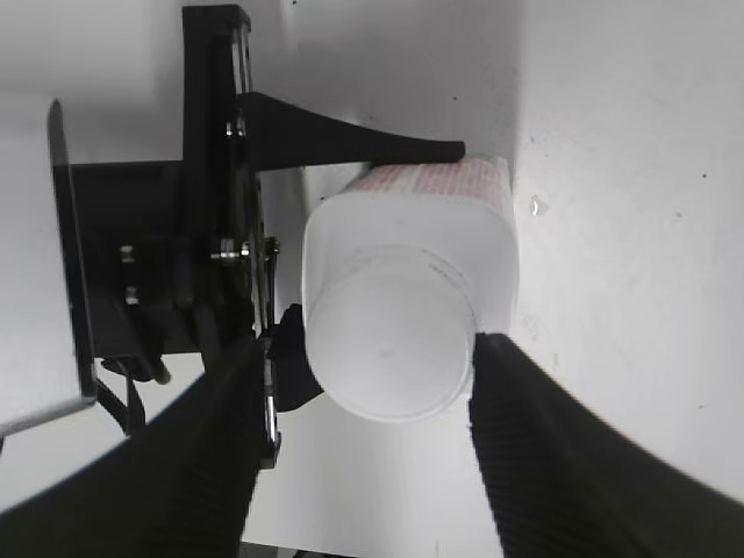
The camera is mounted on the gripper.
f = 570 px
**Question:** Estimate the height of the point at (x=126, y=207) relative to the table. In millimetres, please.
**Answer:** Its height is 85mm.

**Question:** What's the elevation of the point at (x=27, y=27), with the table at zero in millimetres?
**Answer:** Its height is 0mm.

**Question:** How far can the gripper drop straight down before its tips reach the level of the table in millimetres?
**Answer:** The drop is 129mm.

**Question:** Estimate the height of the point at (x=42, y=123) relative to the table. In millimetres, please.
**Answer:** It's 130mm up.

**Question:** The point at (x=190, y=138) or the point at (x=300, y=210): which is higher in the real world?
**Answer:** The point at (x=190, y=138) is higher.

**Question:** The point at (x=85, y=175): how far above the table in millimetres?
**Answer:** It's 76mm up.

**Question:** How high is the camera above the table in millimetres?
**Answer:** It's 228mm up.

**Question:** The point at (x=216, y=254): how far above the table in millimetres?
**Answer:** It's 86mm up.

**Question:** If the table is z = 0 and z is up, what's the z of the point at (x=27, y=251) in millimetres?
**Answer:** It's 142mm up.

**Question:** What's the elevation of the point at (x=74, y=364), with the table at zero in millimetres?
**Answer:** Its height is 143mm.

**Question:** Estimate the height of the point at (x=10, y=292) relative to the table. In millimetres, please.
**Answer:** Its height is 146mm.

